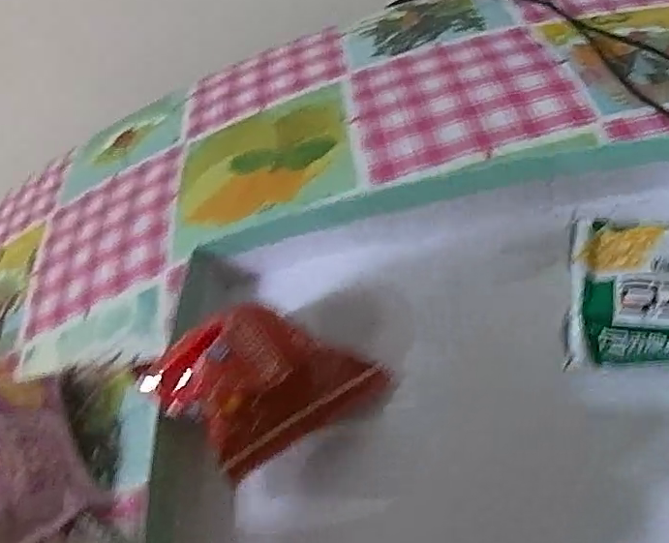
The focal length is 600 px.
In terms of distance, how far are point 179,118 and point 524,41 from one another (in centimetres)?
25.2

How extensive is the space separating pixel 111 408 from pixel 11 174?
13.52 inches

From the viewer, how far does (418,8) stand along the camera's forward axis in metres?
0.425

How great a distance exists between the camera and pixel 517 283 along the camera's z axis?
0.770 feet

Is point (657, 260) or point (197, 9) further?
point (197, 9)

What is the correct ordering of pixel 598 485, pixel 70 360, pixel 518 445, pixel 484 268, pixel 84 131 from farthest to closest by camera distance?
pixel 84 131, pixel 70 360, pixel 484 268, pixel 518 445, pixel 598 485

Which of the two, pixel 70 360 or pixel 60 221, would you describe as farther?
pixel 60 221

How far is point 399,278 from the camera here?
0.259m

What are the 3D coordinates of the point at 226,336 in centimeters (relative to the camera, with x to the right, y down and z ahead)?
(-3.9, 2.2, 21.1)

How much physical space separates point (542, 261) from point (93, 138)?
0.408 meters

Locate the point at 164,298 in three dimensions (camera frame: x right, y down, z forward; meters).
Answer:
(-0.094, 0.011, 0.319)

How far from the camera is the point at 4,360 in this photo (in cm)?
35.6

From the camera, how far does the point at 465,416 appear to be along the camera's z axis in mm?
206

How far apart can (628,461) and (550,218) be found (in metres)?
0.118

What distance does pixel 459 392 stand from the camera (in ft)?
0.698

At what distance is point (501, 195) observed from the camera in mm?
253

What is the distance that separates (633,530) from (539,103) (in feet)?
0.760

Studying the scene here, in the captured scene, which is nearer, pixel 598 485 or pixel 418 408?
pixel 598 485

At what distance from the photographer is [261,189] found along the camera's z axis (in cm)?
33.9

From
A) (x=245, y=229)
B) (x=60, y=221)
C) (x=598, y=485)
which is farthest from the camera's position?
(x=60, y=221)

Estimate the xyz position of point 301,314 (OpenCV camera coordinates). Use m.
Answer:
(-0.015, 0.019, 0.268)

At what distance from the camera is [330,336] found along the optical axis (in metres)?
0.253

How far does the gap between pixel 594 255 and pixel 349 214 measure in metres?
0.112
